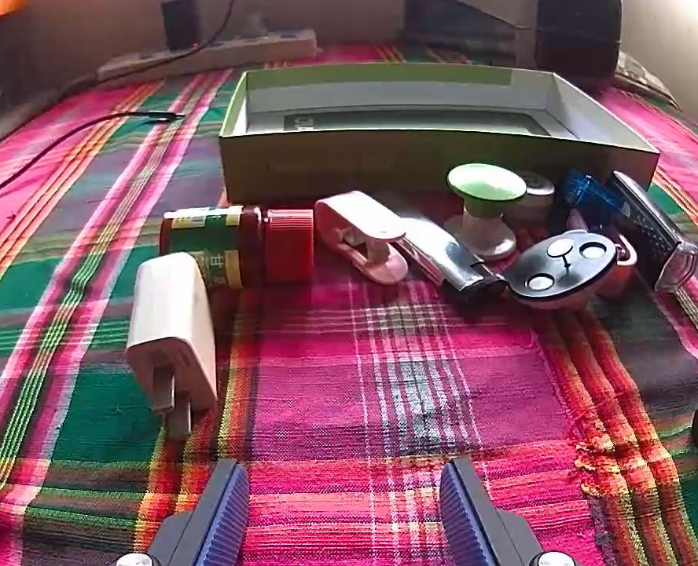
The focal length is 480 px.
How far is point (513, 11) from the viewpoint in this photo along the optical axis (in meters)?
0.579

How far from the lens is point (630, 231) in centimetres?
19.7

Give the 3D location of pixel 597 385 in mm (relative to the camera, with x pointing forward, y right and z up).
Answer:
(148, 85, -33)

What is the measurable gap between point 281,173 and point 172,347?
0.126 metres

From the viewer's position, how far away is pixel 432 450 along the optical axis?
5.12 inches

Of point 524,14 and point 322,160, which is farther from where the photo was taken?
point 524,14

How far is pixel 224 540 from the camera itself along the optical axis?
8.7cm

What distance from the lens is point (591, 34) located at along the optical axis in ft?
1.373

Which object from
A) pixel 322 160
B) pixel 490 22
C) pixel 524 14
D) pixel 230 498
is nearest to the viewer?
pixel 230 498

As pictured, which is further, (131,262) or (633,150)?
(633,150)

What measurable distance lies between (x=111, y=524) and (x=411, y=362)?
106 millimetres

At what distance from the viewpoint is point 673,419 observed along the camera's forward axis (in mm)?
135

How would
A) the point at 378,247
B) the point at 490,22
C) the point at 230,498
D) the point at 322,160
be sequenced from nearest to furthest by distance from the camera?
the point at 230,498 → the point at 378,247 → the point at 322,160 → the point at 490,22

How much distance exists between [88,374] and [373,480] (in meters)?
0.107

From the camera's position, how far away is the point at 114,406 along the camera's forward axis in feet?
0.469

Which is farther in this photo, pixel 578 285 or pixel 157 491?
pixel 578 285

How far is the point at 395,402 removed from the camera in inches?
5.65

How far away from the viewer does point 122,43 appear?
1.853 feet

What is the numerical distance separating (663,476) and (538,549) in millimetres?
76

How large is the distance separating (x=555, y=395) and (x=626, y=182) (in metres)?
0.133

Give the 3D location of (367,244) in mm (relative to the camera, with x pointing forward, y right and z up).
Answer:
(188, 7, 15)

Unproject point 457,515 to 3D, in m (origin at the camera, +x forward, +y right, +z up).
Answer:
(0.093, 0.024, -0.049)

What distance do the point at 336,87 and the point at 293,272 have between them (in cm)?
21.8
